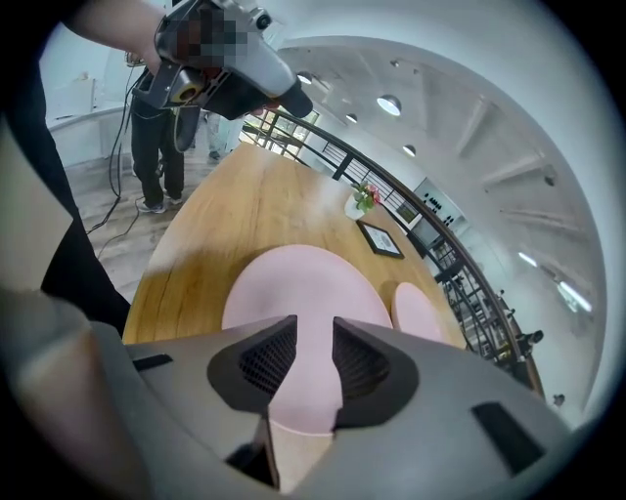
[INFO] greater camera distance (point 203,284, point 395,150): point 395,150
[INFO] point 428,175 vs point 304,187 nearer: point 304,187
[INFO] point 442,170 depth (millimetres): 3739
[INFO] depth at point 342,191 (millimetres): 720
[INFO] viewer distance to point 207,228 (millimetres): 212
